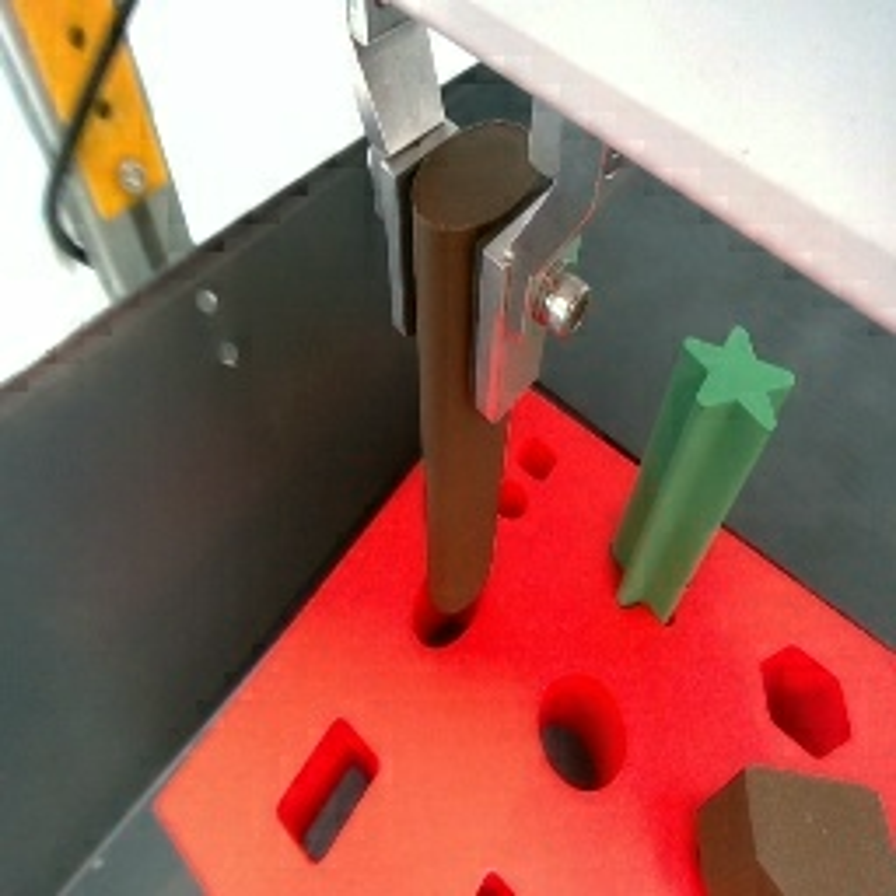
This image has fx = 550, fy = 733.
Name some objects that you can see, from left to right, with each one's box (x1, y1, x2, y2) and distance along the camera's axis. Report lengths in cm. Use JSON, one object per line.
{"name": "red board with holes", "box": [158, 396, 896, 896], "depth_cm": 25.6}
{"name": "green star prism", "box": [612, 329, 794, 623], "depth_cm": 17.1}
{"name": "brown hexagonal block", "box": [696, 766, 896, 896], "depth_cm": 15.7}

